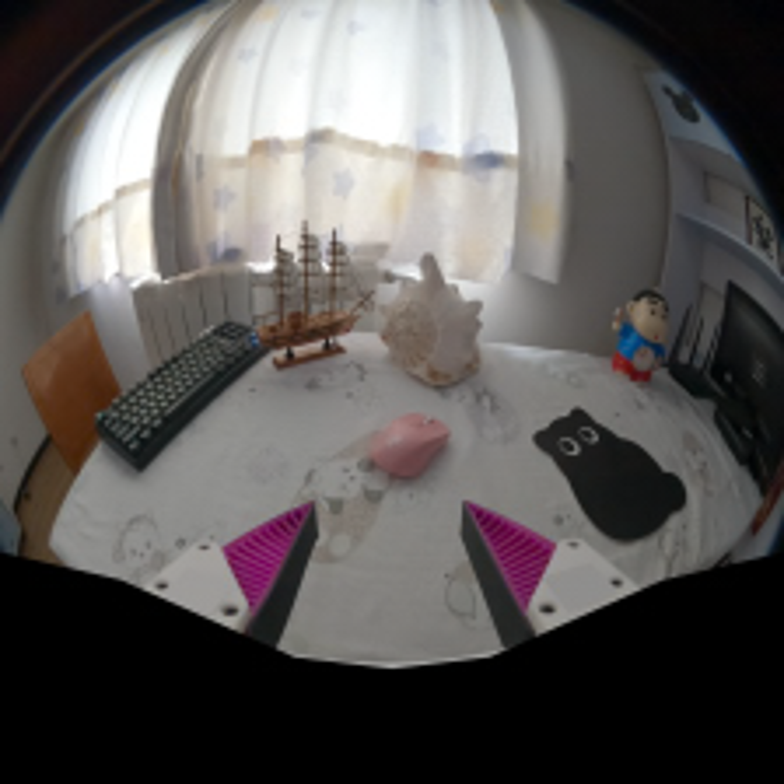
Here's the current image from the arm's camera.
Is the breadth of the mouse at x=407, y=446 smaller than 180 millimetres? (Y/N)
Y
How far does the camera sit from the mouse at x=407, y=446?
Approx. 328 millimetres
